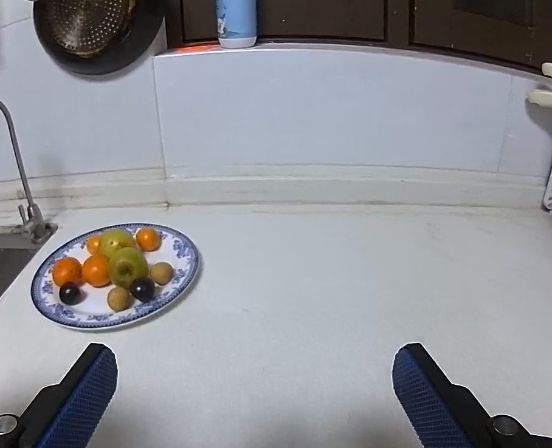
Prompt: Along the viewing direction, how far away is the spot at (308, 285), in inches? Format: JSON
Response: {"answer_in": 16.9}

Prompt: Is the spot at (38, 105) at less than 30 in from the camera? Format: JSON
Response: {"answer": true}

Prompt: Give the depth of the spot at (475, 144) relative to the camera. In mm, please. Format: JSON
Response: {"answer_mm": 576}

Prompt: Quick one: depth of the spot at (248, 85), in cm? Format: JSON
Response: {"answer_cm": 53.6}

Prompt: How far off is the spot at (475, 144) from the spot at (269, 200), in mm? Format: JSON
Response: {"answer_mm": 374}

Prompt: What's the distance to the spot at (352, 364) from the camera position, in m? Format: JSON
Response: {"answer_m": 0.325}

